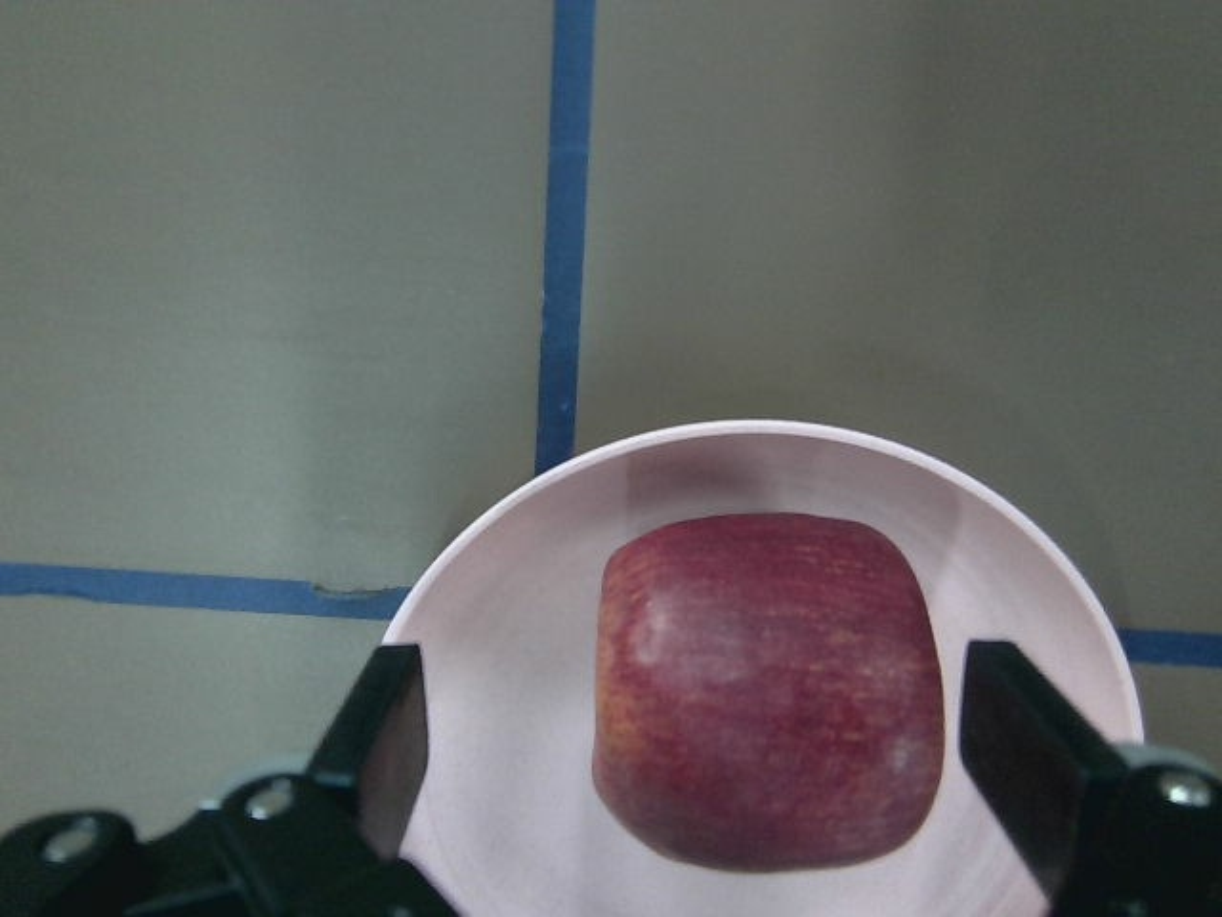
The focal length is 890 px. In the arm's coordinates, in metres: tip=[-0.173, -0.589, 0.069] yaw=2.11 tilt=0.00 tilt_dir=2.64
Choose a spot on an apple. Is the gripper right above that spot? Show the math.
Apple: at (770, 725)
Going straight down, the gripper lands at: (689, 662)
Error right in the image: about 0.014 m
Error up in the image: about -0.010 m
Image right, in the arm's axes = (cos(yaw), sin(yaw)) = (cos(2.11), sin(2.11)) = (-0.513, 0.858)
Image up, in the arm's axes = (-sin(yaw), cos(yaw)) = (-0.858, -0.513)
Move = error right * image right + error up * image up = 0.014 * (-0.513, 0.858) + (-0.010) * (-0.858, -0.513) = (0.001, 0.017) m
New position = tip + move = (-0.173, -0.589) + (0.001, 0.017) = (-0.172, -0.572) m
Length of the move = sqrt(0.001^2 + 0.017^2) = 0.017 m
Lined up (within 0.02 m)? 0.017 < 0.02, so yes
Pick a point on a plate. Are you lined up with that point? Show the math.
Plate: at (510, 831)
Going straight down, the gripper lands at: (689, 662)
Error right in the image: about -0.046 m
Error up in the image: about -0.081 m
Image right, in the arm's axes = (cos(yaw), sin(yaw)) = (cos(2.11), sin(2.11)) = (-0.513, 0.858)
Image up, in the arm's axes = (-sin(yaw), cos(yaw)) = (-0.858, -0.513)
Move = error right * image right + error up * image up = -0.046 * (-0.513, 0.858) + (-0.081) * (-0.858, -0.513) = (0.093, 0.002) m
New position = tip + move = (-0.173, -0.589) + (0.093, 0.002) = (-0.080, -0.587) m
Length of the move = sqrt(0.093^2 + 0.002^2) = 0.093 m
Lined up (within 0.02 m)? 0.093 >= 0.02, so no
